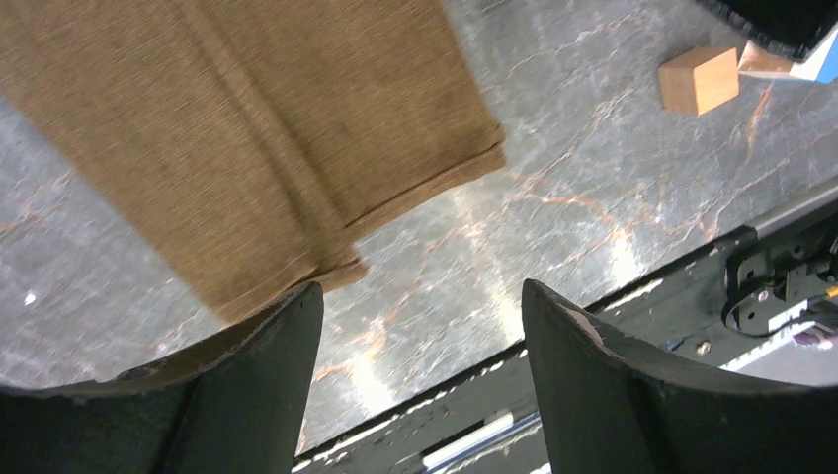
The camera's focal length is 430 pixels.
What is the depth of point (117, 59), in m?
0.156
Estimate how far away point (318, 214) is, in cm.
20.1
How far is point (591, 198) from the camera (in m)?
0.252
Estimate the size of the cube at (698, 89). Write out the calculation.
Real span ~ 3.7 cm
Edges: (698, 47), (698, 115)
Span in the image = 115 - 47 = 68 px
